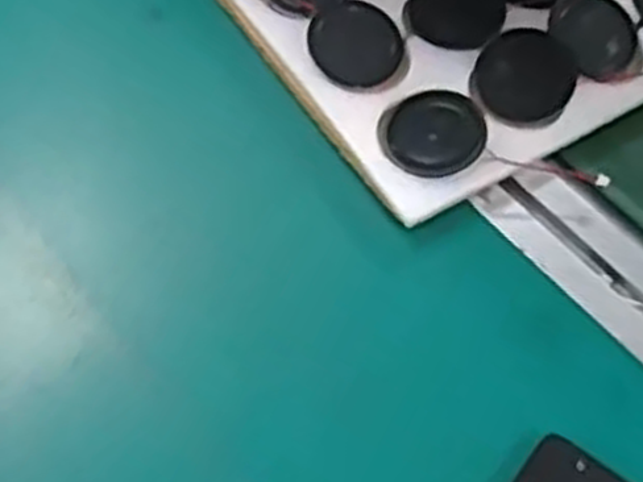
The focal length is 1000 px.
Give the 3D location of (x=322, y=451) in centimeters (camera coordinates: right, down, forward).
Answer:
(0.0, 8.4, 40.3)

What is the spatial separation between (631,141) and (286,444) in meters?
0.203

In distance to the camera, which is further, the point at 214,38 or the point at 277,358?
the point at 214,38

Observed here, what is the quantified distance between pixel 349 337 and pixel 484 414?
61 millimetres

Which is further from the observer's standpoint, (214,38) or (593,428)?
(214,38)

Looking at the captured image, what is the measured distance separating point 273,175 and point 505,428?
0.139 m

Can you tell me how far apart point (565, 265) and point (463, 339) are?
0.054 metres

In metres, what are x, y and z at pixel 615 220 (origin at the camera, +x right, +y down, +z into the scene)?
(0.125, -0.009, 0.434)

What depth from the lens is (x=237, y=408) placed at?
405mm

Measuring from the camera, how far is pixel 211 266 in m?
0.414

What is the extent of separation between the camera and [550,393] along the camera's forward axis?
0.404 meters

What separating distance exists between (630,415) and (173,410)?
0.583 feet

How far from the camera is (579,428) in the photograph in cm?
39.8

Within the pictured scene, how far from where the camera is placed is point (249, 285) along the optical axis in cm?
41.4

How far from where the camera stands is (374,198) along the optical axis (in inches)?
16.57

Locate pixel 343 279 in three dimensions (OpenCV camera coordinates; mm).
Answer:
(9, 16, 415)

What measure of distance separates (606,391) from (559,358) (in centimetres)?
2.1

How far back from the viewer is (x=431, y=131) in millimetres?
428

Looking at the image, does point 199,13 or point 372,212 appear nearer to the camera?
point 372,212

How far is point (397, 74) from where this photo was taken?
44.4 cm

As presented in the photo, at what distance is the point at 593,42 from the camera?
457 millimetres
